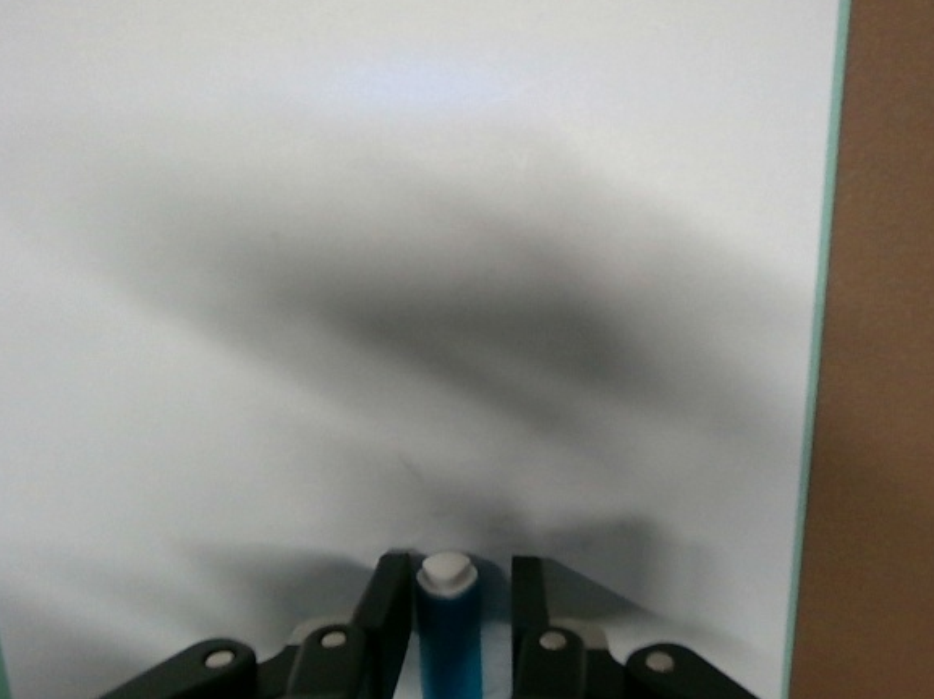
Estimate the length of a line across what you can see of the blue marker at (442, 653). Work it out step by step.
True size ≈ 1.5 cm
Edge pixels: (420, 654), (481, 653)
Size in the image = √((481 − 420)² + (654 − 653)²) = 61 px
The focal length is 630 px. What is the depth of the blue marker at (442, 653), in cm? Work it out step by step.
Depth = focal length × true size / size in the image = 630 × 1.5 / 61 = 15.5 cm
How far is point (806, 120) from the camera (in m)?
0.137
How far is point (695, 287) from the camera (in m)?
0.145
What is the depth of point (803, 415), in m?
0.151
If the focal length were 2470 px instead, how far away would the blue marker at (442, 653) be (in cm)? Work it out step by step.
Depth = focal length × true size / size in the image = 2470 × 1.5 / 61 = 60.7 cm
